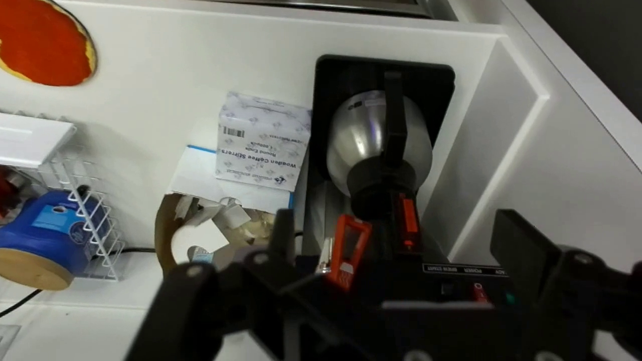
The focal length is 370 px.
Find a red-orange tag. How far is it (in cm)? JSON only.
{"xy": [349, 251], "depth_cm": 28.7}
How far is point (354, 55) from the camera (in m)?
0.557
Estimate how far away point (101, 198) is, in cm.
79.7
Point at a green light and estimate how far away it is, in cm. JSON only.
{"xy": [509, 298], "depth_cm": 31.3}
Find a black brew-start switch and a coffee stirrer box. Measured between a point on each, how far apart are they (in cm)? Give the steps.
Black brew-start switch: pixel (446, 289), depth ~ 31.2 cm
Coffee stirrer box: pixel (263, 143), depth ~ 59.5 cm
Gap in the image plane ~ 25.3 cm
Depth gap = 59.5 - 31.2 = 28.3 cm
Total distance = sqrt(gap in the image plane**2 + depth gap**2) = sqrt(25.3**2 + 28.3**2) = 38.0 cm
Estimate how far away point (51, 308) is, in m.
0.849
